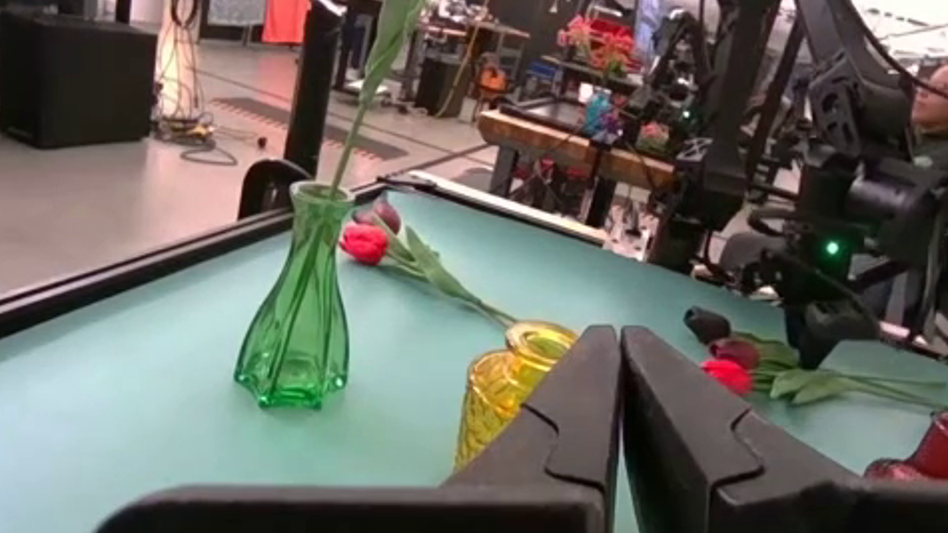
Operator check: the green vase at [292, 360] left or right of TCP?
left

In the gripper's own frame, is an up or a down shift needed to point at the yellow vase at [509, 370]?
down

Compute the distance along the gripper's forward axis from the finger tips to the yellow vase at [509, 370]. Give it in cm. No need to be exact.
19 centimetres

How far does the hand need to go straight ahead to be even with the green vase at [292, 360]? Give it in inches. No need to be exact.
9 inches

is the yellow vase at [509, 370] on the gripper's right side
nope

